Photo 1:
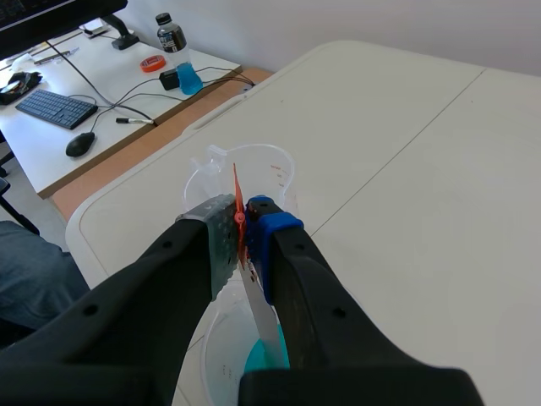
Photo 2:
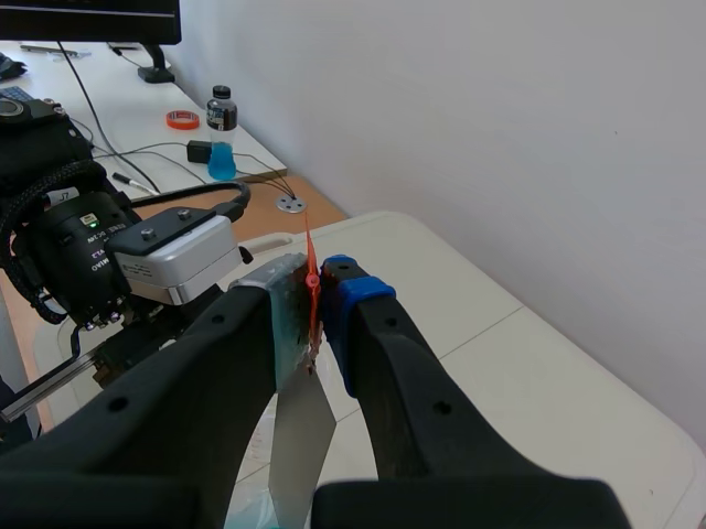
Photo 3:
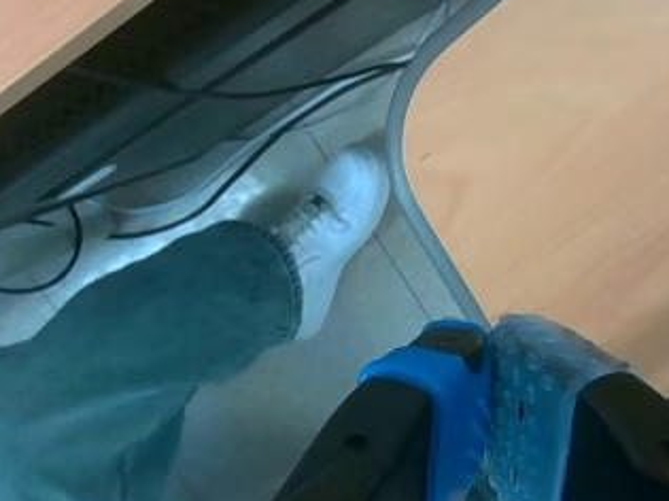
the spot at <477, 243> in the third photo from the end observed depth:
28.0 centimeters
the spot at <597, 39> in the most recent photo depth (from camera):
32.3 centimeters
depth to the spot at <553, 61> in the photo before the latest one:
59.9 centimeters
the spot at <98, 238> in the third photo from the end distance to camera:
37.8 centimeters
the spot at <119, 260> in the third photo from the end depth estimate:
35.1 centimeters
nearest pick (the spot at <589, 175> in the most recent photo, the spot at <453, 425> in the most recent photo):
The spot at <453, 425> in the most recent photo
